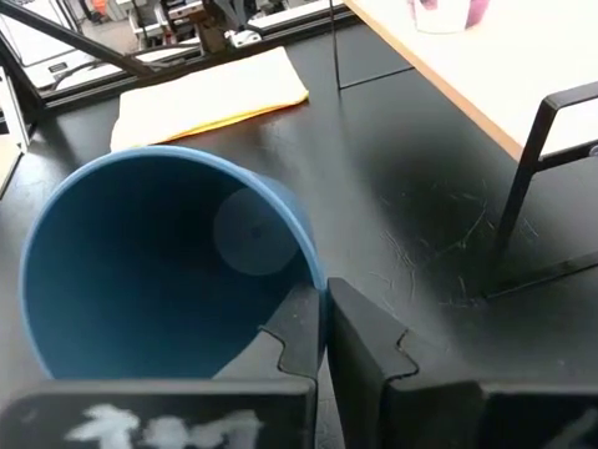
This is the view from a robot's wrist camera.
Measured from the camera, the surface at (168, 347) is 14.3cm away.
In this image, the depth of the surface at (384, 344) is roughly 6.9cm.
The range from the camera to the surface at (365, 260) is 37.6cm.
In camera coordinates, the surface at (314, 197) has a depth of 44.6cm.
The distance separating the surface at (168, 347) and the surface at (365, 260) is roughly 25.7cm.
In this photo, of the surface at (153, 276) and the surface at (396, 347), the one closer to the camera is the surface at (396, 347).
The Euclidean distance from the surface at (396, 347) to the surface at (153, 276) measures 11.6cm.
